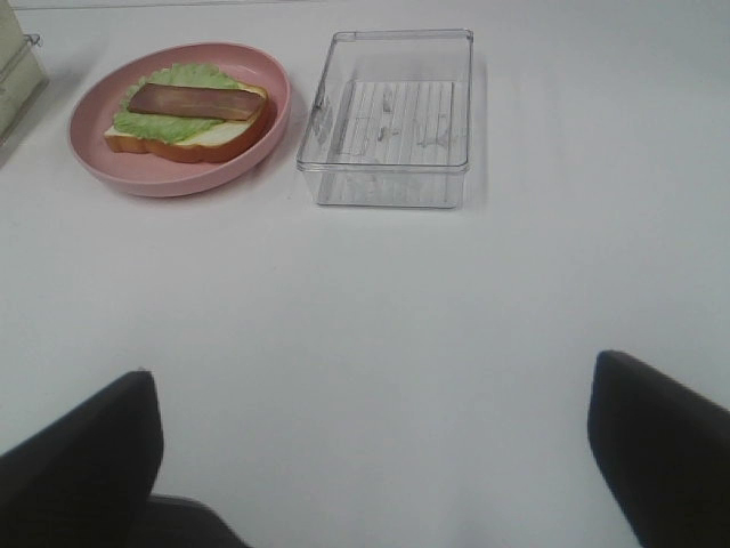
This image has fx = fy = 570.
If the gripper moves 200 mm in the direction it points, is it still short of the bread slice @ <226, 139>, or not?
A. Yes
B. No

A.

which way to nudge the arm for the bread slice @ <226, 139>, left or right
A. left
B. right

A.

